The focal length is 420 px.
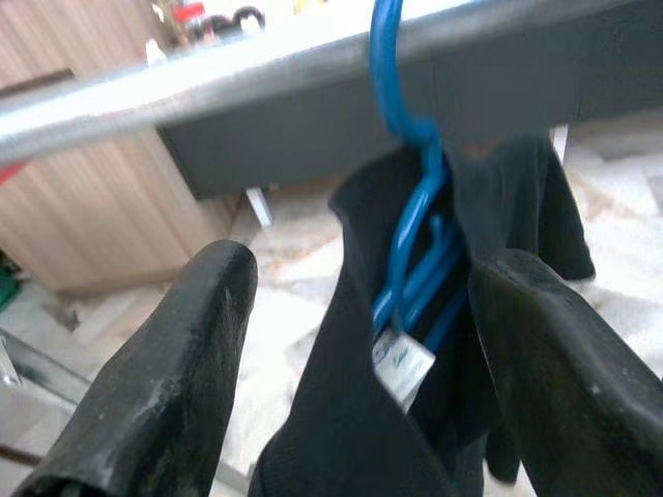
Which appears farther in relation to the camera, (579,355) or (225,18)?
(225,18)

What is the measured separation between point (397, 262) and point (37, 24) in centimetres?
100.8

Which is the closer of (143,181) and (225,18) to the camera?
(143,181)

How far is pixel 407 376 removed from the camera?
6.18 inches

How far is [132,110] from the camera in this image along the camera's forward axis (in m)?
0.15

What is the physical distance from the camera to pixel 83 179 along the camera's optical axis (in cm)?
103.8

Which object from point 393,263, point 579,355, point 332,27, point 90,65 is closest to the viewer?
point 579,355

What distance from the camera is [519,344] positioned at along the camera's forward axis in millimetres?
78

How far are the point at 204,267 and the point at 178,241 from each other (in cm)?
117.4

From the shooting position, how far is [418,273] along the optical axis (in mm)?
166

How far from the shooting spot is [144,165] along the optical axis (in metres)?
1.06

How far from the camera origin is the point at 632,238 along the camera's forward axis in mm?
1047

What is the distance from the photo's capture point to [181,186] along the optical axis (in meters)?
1.21

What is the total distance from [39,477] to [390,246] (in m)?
0.13

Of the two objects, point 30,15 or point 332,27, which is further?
point 30,15

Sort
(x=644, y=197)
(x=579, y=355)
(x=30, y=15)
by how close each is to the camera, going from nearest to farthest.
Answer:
(x=579, y=355), (x=30, y=15), (x=644, y=197)

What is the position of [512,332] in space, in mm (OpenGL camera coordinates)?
(35, -16, -82)

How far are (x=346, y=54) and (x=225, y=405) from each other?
0.376 ft

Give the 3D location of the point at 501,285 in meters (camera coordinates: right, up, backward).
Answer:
(0.035, -0.006, -0.085)

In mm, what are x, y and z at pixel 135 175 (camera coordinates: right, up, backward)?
(-492, 194, -1026)

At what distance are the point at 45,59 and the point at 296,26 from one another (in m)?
0.98

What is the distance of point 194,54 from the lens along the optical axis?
141mm

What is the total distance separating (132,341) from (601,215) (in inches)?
51.75
